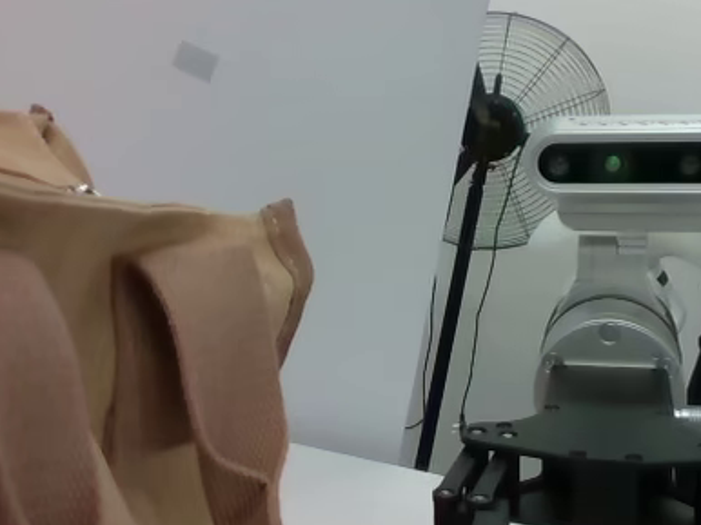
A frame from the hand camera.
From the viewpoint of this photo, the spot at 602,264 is 473 millimetres away.
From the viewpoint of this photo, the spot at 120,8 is 821 millimetres away.
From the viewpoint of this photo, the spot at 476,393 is 2818 millimetres away.
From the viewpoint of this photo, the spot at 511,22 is 2663 millimetres away.
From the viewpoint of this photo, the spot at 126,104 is 832 millimetres away.
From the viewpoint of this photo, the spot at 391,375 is 840 millimetres away.
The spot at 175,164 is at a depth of 833 millimetres.
